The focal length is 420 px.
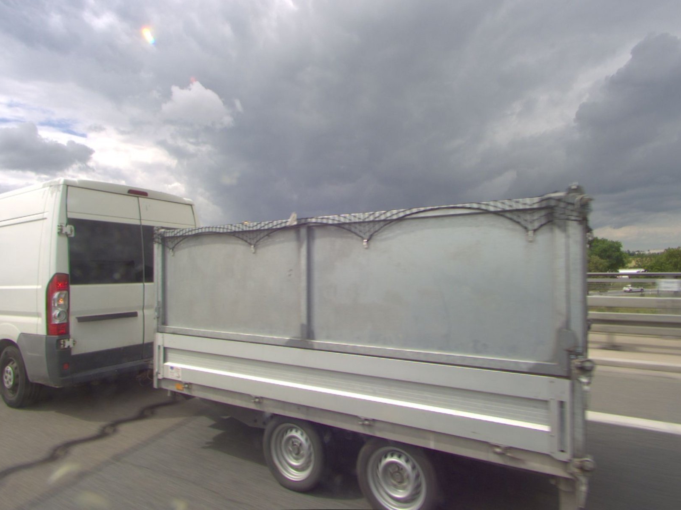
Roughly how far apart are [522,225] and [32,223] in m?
4.77

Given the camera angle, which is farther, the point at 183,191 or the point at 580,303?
the point at 183,191

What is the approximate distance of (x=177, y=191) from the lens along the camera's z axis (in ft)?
15.6

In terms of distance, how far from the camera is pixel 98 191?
12.9 ft

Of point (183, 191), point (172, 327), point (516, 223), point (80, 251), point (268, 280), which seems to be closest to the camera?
point (516, 223)

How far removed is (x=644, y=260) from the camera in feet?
5.92

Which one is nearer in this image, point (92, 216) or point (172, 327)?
point (92, 216)

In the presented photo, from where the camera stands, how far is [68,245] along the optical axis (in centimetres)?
393

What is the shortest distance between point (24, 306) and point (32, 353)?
21.1 inches

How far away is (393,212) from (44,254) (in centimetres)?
373

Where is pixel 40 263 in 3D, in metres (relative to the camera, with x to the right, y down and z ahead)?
(-3.06, 0.09, 4.18)

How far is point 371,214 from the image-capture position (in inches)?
94.7

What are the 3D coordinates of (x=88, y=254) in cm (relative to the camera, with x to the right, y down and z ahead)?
(-232, 0, 379)

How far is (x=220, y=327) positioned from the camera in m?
3.07

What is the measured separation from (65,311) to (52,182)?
1.38 meters

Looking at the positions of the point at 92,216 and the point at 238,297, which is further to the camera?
the point at 92,216

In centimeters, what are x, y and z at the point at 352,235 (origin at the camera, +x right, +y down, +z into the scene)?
(7, -11, 251)

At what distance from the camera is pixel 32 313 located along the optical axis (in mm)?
4218

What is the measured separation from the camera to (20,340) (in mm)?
4322

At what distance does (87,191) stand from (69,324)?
1227 millimetres

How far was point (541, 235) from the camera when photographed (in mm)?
2005

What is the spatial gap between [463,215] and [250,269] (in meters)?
1.49

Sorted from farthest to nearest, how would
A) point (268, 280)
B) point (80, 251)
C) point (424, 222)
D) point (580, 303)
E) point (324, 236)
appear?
point (80, 251) → point (268, 280) → point (324, 236) → point (424, 222) → point (580, 303)
